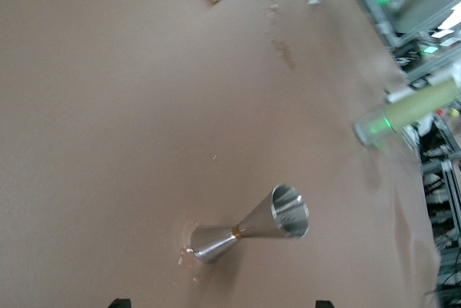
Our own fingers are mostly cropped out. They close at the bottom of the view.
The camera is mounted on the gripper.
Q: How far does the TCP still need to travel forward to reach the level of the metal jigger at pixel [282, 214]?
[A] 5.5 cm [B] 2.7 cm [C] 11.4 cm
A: C
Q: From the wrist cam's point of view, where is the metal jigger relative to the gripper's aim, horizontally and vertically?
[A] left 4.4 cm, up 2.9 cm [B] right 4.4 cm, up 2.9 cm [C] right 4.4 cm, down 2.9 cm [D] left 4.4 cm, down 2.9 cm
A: B
